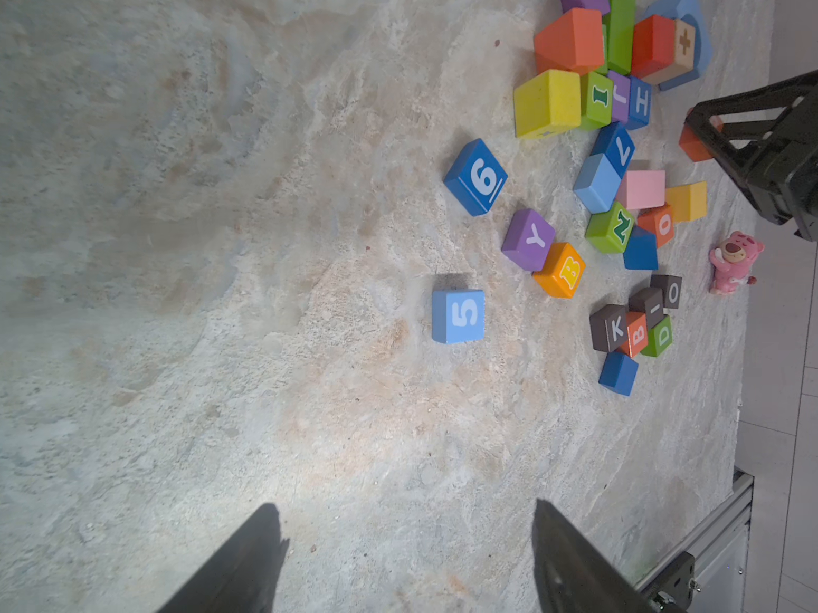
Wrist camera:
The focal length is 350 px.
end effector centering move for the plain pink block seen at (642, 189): 0.19 meters right / 0.04 meters up
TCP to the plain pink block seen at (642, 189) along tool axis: 0.24 meters
